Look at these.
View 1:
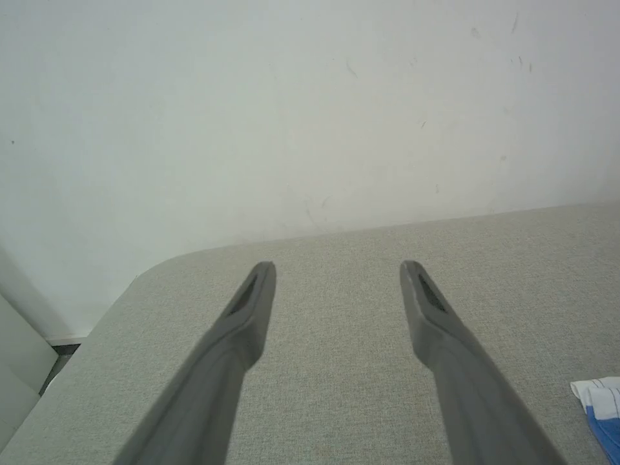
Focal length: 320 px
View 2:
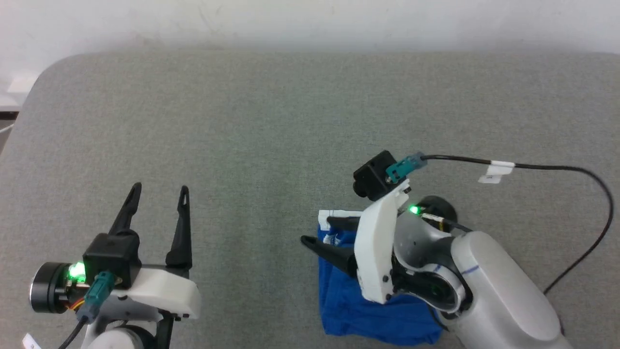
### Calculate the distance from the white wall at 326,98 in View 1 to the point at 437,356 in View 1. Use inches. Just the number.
20.8

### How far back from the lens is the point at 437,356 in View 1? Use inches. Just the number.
2.8

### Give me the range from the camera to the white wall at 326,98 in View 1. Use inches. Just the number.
21.0

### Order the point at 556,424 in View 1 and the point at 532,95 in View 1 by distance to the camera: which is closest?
point at 556,424 in View 1

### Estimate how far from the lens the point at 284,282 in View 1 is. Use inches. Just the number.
16.8

